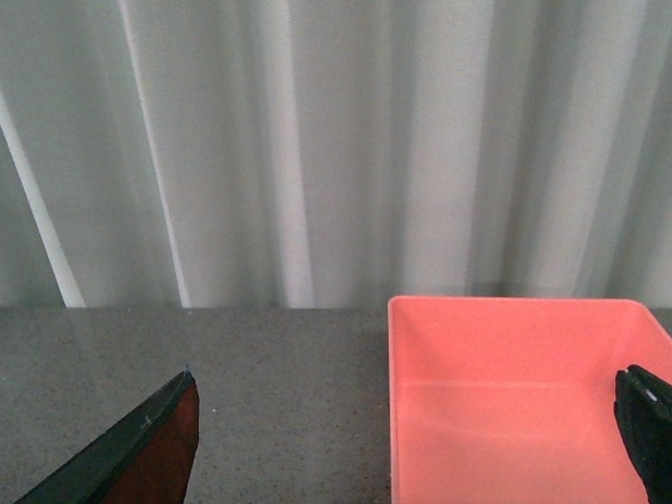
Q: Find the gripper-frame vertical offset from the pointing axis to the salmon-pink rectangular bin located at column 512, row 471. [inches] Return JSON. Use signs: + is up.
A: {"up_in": -12.0}
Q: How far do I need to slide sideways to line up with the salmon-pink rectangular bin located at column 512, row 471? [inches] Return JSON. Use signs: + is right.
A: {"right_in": 5.1}
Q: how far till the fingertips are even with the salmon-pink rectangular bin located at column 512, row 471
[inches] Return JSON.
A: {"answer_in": 8.5}
